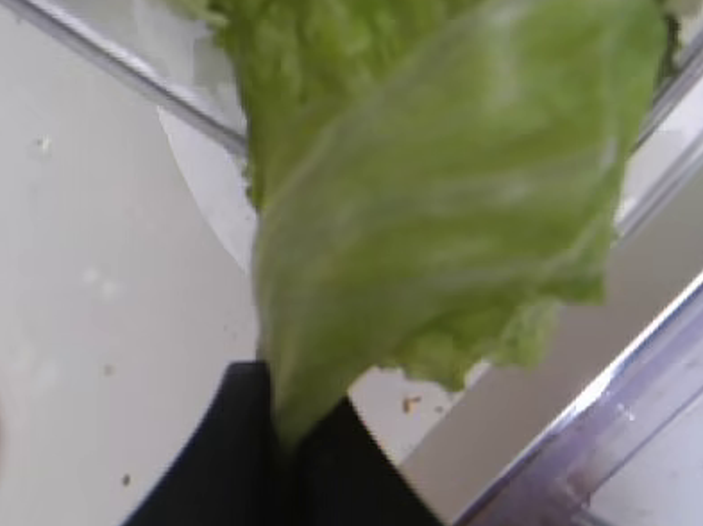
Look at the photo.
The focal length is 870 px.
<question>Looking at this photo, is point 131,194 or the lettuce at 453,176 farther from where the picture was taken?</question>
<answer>point 131,194</answer>
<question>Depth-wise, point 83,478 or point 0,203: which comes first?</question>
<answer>point 0,203</answer>
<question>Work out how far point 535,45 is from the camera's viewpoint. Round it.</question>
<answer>roughly 4 in</answer>
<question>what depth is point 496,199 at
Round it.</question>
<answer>roughly 4 in</answer>
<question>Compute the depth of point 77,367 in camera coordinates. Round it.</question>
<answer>roughly 9 in</answer>
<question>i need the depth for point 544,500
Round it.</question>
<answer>roughly 9 in</answer>
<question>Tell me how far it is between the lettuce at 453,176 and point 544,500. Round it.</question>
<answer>roughly 6 in</answer>
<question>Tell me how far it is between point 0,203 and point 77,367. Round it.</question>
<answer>roughly 2 in</answer>
